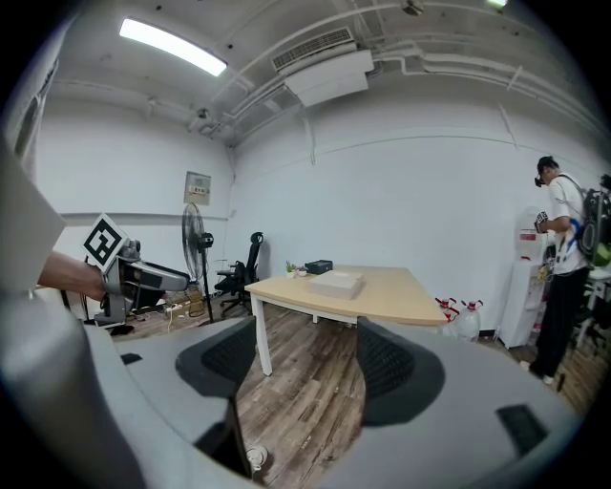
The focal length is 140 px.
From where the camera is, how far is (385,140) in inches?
48.76

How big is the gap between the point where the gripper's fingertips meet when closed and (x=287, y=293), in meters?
0.642

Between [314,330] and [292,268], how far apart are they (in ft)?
2.946

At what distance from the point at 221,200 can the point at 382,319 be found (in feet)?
9.265

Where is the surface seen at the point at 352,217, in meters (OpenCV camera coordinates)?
(0.504, -0.313, 1.483)

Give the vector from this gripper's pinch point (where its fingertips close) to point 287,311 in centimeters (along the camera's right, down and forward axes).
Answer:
(-24.1, 86.3, 181.3)

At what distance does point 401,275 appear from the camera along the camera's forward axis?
3.157ft

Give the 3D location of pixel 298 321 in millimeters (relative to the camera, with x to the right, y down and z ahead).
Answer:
(-89, 926, 1673)

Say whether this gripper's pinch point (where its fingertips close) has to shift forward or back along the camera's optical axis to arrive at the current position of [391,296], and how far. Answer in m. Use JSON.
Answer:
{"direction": "forward", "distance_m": 0.509}

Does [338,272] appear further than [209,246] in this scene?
No

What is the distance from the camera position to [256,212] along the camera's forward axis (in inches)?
86.43

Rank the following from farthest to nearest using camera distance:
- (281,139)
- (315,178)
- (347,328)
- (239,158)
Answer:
(239,158)
(281,139)
(315,178)
(347,328)

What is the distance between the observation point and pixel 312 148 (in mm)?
1652

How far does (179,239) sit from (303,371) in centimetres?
237.2

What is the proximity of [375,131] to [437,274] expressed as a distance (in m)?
1.640

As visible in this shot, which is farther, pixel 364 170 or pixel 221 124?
pixel 221 124

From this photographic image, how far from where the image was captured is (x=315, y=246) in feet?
5.634

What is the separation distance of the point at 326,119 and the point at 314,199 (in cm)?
113.2

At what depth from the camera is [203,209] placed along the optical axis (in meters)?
2.084

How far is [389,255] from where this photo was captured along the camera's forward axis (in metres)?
1.317

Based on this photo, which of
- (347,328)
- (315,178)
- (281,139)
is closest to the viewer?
(347,328)

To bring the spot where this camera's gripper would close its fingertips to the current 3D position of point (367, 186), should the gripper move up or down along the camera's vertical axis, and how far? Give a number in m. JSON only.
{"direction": "up", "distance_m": 0.681}

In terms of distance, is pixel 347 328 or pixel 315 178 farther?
pixel 315 178

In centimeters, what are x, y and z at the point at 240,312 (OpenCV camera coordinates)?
(-91.1, 92.3, 181.3)

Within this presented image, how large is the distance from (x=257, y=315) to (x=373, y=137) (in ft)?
6.623

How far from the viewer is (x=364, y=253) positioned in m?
1.440

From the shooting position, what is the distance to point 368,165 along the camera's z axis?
136.1 cm
